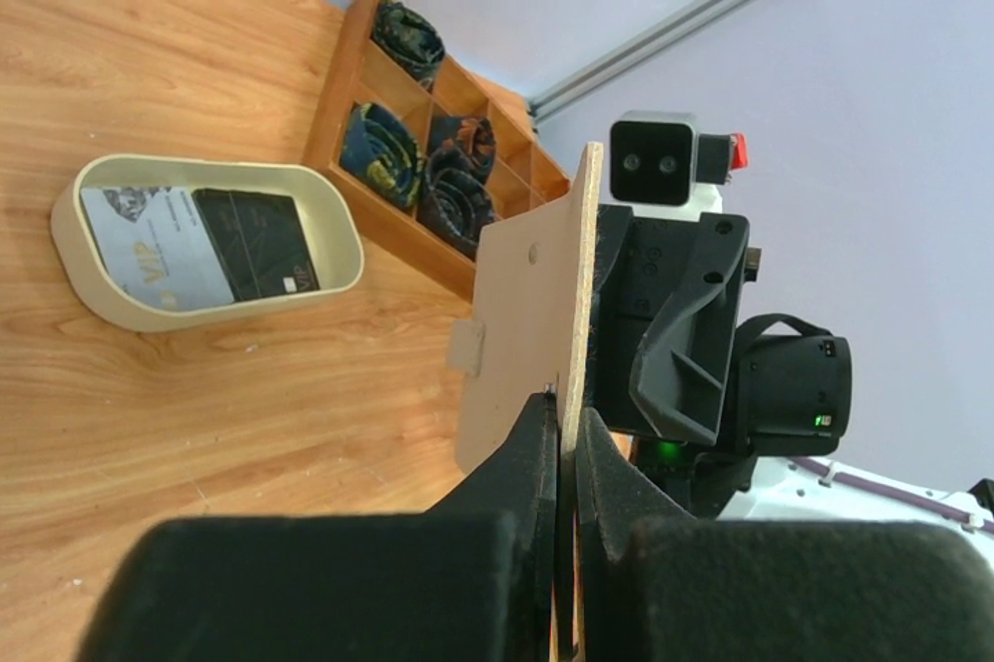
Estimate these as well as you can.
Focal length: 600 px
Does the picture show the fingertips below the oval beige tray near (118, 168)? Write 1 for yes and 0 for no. 1.
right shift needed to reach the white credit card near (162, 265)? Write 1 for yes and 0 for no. 0
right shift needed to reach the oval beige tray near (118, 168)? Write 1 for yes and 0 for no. 0
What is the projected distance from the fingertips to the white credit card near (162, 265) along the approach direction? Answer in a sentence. The approach depth from the fingertips to the white credit card near (162, 265) is about 191 millimetres.
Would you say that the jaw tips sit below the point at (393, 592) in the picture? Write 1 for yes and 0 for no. 0.
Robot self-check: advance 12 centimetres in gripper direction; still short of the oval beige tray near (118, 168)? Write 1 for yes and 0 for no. 1
